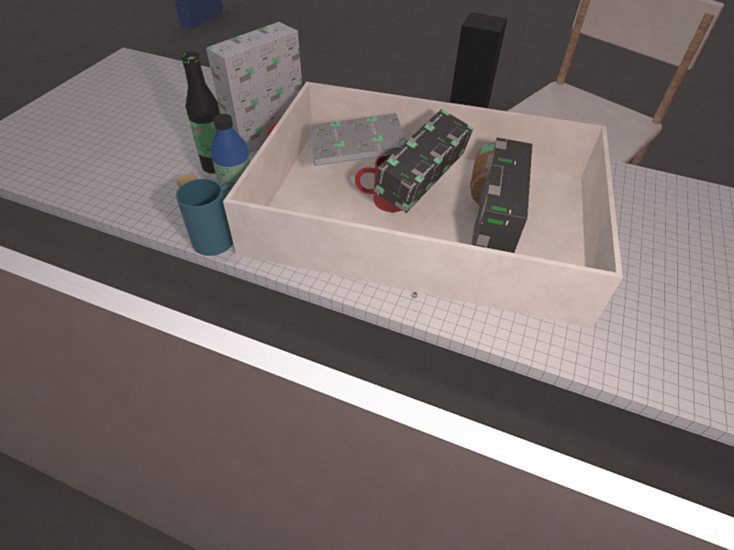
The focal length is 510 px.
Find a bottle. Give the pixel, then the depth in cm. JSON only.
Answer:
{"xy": [200, 109], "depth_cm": 92.8}

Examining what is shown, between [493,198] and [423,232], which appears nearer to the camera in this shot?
[493,198]

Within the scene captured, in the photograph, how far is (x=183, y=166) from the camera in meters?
1.048

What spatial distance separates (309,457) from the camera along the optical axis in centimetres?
46.7

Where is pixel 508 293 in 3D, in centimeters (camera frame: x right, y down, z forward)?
(21.9, 2.9, 78.2)

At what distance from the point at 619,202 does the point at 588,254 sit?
0.676 feet

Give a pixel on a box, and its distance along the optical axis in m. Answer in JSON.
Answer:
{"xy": [504, 197], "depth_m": 0.745}

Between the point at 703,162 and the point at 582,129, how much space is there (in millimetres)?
1875

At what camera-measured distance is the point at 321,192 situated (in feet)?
3.270

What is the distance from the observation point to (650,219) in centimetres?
96.6

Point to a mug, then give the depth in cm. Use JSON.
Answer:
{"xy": [205, 218], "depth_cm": 81.7}

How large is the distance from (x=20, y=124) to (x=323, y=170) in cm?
70.9

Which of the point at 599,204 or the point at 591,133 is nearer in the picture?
the point at 599,204

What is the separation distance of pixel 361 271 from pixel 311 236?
0.337 ft

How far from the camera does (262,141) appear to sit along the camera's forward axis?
108.9 centimetres

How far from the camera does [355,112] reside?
1.067 meters

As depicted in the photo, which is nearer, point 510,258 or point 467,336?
point 510,258

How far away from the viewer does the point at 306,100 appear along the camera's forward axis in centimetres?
105.4

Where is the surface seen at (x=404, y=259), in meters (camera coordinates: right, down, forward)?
(0.058, -0.024, 0.785)

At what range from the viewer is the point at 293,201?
0.976 metres
